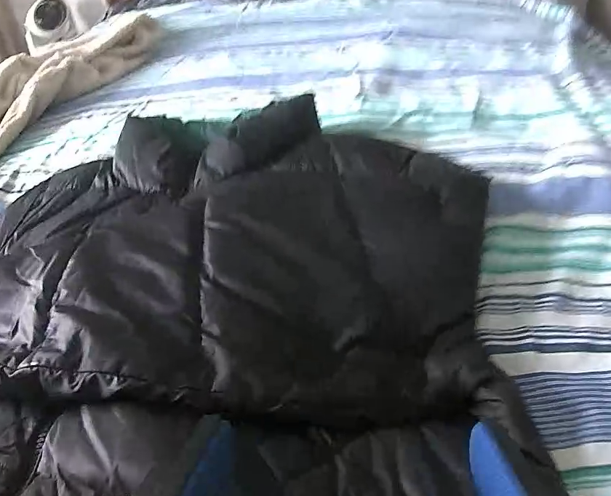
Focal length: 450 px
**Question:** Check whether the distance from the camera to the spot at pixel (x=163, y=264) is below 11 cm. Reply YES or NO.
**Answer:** NO

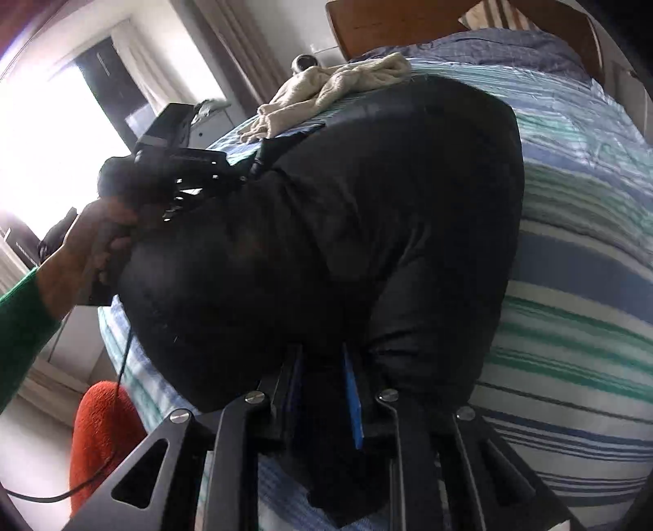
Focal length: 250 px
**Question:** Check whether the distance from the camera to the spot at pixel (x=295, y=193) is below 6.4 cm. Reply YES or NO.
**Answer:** NO

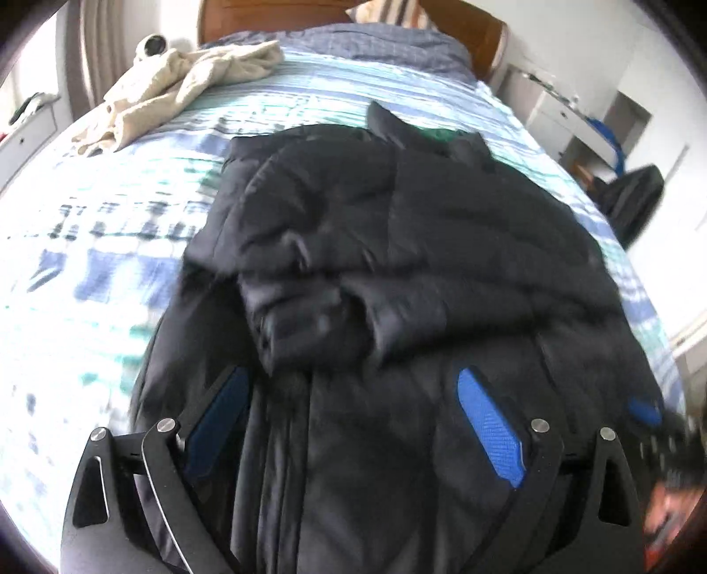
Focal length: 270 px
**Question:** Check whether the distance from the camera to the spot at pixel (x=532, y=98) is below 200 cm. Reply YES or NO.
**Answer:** YES

